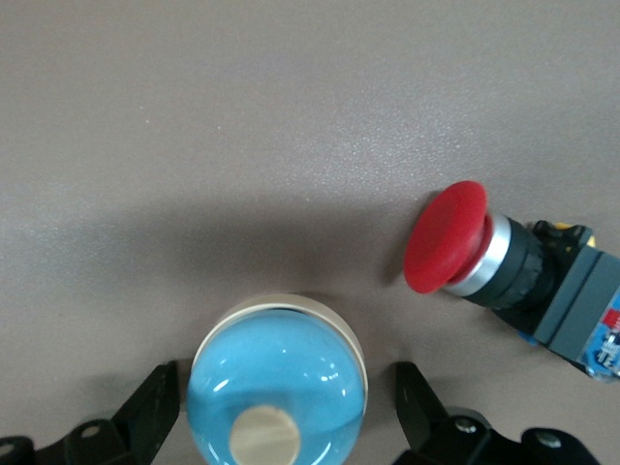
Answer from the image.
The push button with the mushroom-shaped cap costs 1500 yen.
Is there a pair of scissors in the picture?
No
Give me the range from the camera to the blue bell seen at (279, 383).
0.108 m
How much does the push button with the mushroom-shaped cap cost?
1500 yen
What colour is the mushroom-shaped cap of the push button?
Red
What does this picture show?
A shiny rounded object between two black gripper fingers and a mushroom-shaped push button lie on a plain greyish surface.
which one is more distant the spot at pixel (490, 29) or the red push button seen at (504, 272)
The spot at pixel (490, 29)
